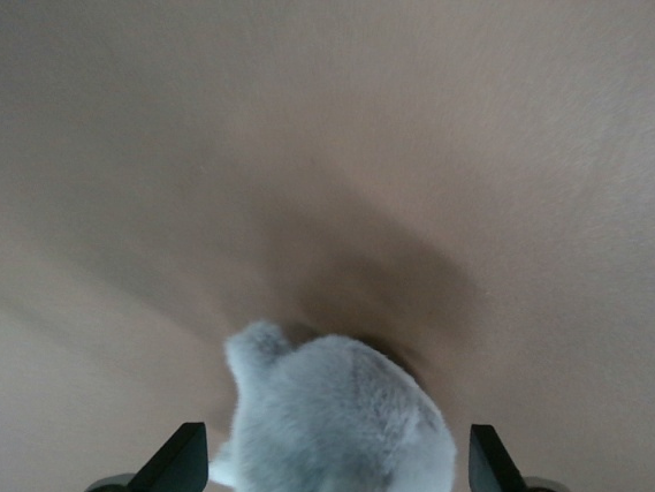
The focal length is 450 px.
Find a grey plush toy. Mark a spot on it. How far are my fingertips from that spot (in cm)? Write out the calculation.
Where the fingertips would meet: pixel (338, 450), depth ≈ 16.4 cm
Grey plush toy: pixel (335, 460), depth ≈ 13.6 cm
Forward = object depth - fingertip depth = 13.6 - 16.4 = -2.8 cm
Right of the fingertips ≈ 0.1 cm
Down from the fingertips ≈ -0.8 cm
Distance = sqrt(forward^2 + right^2 + down^2) = sqrt((-2.8)^2 + 0.1^2 + (-0.8)^2) = 2.9 cm
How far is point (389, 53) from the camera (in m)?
0.14
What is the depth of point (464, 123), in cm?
14.6
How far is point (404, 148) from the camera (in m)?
0.15
